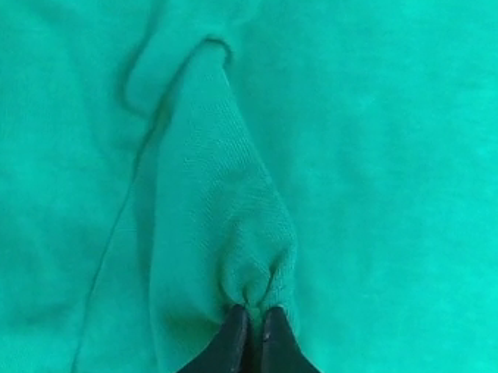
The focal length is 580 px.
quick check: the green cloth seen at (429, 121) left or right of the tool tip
right
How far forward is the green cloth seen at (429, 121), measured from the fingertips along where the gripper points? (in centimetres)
roughly 5.0 centimetres
